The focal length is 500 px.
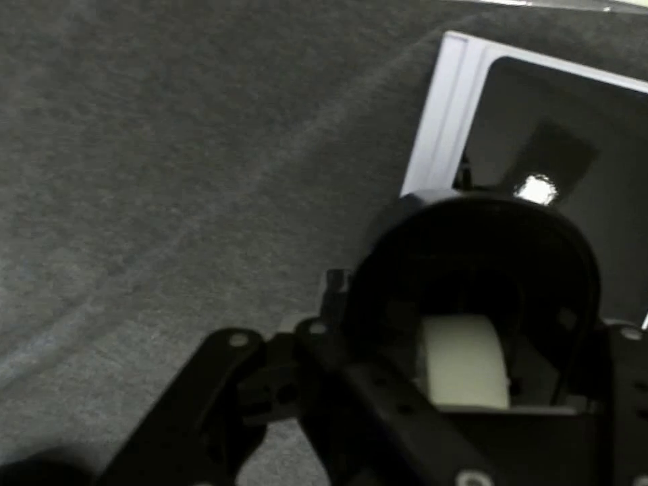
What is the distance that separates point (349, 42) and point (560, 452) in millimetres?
178

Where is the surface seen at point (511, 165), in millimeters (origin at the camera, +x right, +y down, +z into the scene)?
(79, -33, 203)

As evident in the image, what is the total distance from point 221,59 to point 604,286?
0.198 meters

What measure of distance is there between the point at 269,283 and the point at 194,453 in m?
0.164

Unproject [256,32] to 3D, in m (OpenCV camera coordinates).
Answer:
(-0.028, -0.089, 0.212)

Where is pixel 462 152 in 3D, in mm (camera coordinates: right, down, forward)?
(58, -38, 205)

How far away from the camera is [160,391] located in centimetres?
26.7

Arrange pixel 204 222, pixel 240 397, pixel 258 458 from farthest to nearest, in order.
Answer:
1. pixel 258 458
2. pixel 204 222
3. pixel 240 397

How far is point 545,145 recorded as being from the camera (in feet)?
0.656

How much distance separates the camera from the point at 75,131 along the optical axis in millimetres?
229

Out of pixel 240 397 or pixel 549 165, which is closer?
pixel 240 397

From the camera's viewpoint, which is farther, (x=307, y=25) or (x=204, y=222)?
(x=204, y=222)

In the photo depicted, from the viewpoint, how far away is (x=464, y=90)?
199mm

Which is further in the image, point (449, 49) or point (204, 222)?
point (204, 222)

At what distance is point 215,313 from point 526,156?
164 millimetres

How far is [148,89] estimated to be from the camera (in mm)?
222

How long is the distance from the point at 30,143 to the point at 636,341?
0.248 meters

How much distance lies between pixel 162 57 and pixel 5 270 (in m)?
0.130

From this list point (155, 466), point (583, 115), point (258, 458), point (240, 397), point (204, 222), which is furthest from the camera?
point (258, 458)

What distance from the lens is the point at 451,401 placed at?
135 mm

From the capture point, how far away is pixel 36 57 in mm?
221

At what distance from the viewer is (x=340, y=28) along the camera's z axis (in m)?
0.209

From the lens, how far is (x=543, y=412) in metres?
0.095
